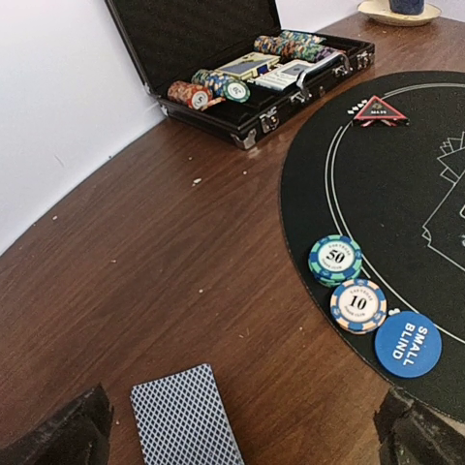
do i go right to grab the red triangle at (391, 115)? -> Yes.
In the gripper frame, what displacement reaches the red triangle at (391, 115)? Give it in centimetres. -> Right: 17.3 centimeters, up: 8.4 centimeters, forward: 30.2 centimeters.
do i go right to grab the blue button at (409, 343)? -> Yes.
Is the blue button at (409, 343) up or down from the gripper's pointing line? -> Down.
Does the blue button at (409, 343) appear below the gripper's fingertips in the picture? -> No.
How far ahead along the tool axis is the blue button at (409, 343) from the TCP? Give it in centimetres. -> About 8.7 centimeters.
